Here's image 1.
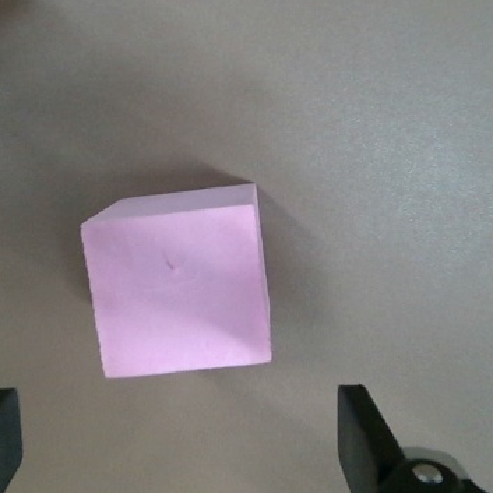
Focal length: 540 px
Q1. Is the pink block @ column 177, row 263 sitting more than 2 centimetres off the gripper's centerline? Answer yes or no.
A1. yes

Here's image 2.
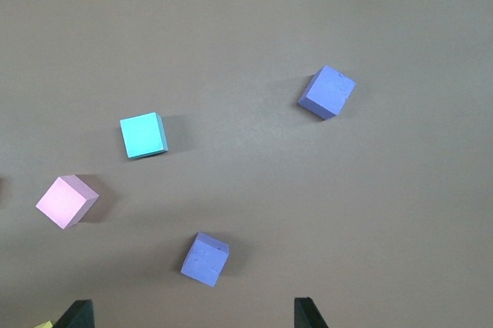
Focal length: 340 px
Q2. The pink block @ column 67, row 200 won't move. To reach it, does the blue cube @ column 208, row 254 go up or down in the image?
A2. up

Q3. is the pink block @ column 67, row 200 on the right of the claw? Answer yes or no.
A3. no

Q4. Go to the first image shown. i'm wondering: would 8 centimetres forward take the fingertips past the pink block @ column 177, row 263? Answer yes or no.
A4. yes

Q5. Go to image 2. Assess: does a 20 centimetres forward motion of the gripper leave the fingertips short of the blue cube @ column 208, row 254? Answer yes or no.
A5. yes

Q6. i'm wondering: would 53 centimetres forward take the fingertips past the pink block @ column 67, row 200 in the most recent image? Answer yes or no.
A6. yes

